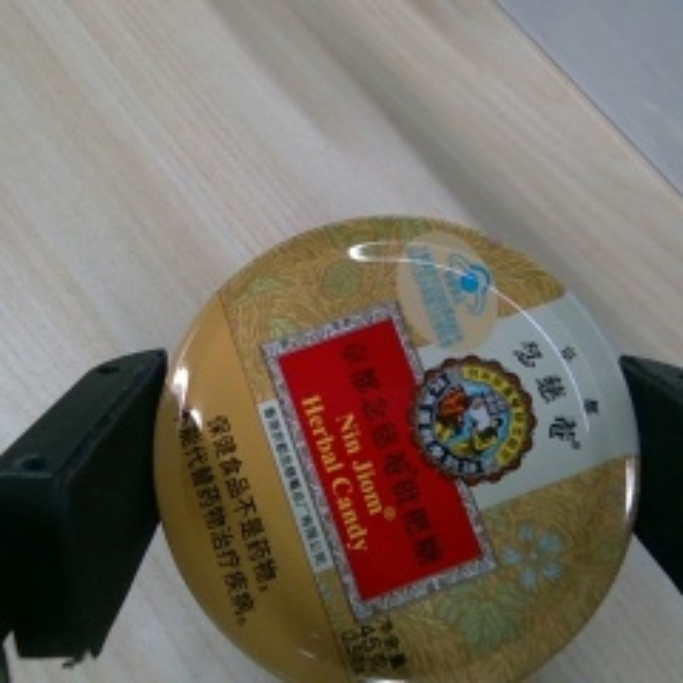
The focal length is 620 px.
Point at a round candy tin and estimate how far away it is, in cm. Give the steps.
Position in the image: (396, 431)
Edge pixels: (157, 448), (636, 448)
Span in pixels = 636 - 157 = 479 px
Actual span: about 5.9 cm
Distance from the camera = focal length * actual span / span in pixels = 620 * 5.9 / 479 = 7.6 cm
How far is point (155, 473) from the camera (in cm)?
7.6
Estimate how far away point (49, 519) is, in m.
0.061
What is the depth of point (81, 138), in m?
0.155
